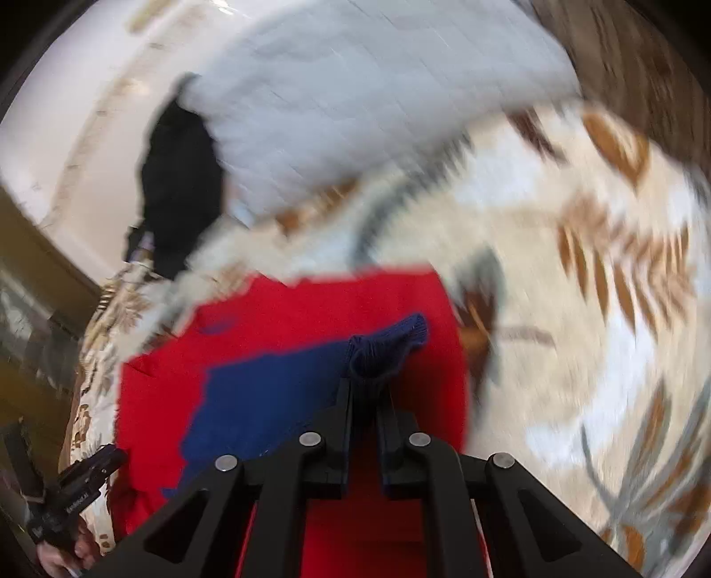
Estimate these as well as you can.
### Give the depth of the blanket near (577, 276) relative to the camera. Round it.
15 centimeters.

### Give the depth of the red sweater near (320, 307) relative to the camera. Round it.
22 centimeters.

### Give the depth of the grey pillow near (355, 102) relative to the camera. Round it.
24 centimeters.

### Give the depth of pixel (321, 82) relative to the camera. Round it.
24 centimeters.

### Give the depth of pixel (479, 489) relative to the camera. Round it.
6 centimeters.

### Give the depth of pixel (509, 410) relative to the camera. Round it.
13 centimeters.

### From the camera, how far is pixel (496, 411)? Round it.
14 centimeters.

